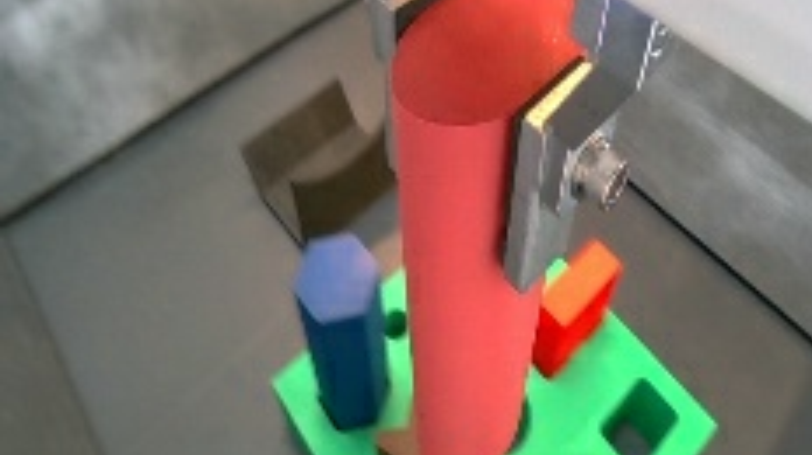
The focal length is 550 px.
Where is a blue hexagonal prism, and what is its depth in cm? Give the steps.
Pixel: (337, 281)
Edges: (306, 335), (382, 329)
Span in the image = sqrt((382 - 306)^2 + (335 - 329)^2) = 76 px
Physical span ≈ 4.6 cm
Distance = focal length * physical span / span in the image = 550 * 4.6 / 76 = 33.3 cm
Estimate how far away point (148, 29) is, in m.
0.580
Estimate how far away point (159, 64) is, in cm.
58.5
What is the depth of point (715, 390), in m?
0.458
